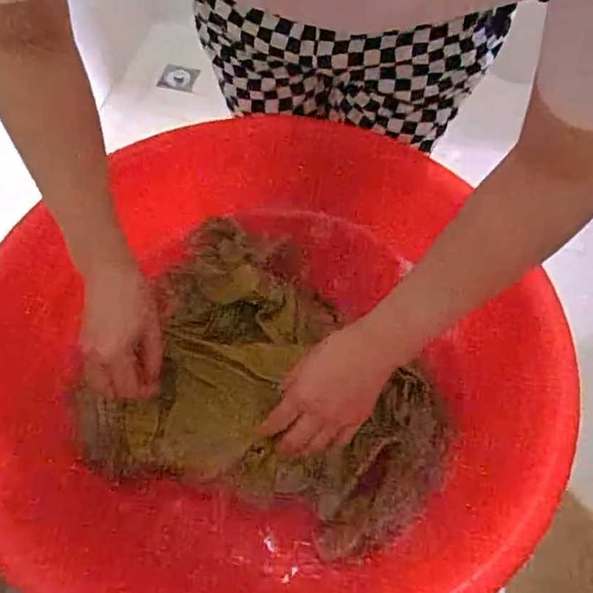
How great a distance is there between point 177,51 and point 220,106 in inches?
7.95

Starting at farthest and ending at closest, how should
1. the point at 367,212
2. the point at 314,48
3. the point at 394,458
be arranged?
the point at 367,212 → the point at 314,48 → the point at 394,458

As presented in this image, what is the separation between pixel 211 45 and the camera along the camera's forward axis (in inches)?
25.48

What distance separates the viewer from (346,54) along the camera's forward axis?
1.940 feet

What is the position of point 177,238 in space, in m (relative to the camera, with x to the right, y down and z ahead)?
(-0.143, -0.070, 0.655)

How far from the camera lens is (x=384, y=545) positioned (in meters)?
0.502

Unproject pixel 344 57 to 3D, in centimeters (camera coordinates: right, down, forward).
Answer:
(5.2, -26.2, 59.4)

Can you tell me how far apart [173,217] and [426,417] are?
0.367 meters

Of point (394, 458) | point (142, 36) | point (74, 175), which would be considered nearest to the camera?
point (74, 175)

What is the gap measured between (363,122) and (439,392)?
329 mm

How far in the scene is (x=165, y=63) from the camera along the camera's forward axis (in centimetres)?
159.3

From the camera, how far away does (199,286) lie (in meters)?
0.650

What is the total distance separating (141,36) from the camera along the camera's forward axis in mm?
1567

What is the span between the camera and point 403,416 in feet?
1.801

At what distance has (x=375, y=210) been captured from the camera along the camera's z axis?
656mm

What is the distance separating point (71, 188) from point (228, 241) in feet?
0.774

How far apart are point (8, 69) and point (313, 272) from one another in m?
0.374

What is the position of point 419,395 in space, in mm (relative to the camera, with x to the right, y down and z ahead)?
(122, 99, 551)

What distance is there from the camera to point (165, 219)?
2.146ft

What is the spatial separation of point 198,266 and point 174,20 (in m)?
1.239

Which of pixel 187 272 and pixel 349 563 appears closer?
pixel 349 563

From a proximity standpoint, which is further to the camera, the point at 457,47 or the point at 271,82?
the point at 271,82

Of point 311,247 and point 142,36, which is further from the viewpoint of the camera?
point 142,36
